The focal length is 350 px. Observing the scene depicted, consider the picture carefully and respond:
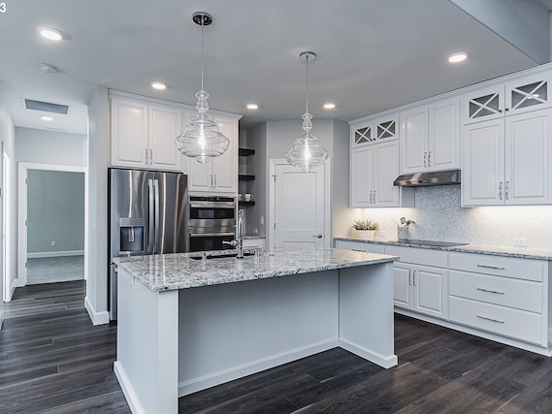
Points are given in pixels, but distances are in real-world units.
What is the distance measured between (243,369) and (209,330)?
0.46 m

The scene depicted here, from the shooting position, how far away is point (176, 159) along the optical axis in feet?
14.5

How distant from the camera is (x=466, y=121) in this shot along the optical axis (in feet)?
12.7

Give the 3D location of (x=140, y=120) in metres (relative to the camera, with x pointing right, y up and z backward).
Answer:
(-1.64, 1.04, -4.17)

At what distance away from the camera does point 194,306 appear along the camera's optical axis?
7.86 feet

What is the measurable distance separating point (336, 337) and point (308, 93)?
267 centimetres

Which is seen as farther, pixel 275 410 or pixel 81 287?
pixel 81 287

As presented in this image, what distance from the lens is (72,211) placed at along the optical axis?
32.1 feet

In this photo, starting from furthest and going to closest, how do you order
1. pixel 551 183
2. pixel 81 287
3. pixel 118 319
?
1. pixel 81 287
2. pixel 551 183
3. pixel 118 319

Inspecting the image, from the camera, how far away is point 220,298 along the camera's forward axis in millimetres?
2510

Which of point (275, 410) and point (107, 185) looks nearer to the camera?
point (275, 410)

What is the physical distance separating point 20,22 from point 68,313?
3247mm

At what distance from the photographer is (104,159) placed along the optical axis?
392 centimetres

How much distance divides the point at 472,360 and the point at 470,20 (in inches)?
106

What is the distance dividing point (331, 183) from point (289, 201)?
670 mm

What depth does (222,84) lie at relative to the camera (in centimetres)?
375

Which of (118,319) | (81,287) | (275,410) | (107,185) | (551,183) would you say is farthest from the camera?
(81,287)

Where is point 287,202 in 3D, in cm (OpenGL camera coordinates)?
(17, 7, -522)

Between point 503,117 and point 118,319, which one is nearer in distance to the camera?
point 118,319

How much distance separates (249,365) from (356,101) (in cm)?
327

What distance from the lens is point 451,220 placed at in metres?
4.32

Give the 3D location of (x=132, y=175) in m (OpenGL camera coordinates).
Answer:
(-1.64, 0.36, -3.95)

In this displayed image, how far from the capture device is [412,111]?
4432 mm
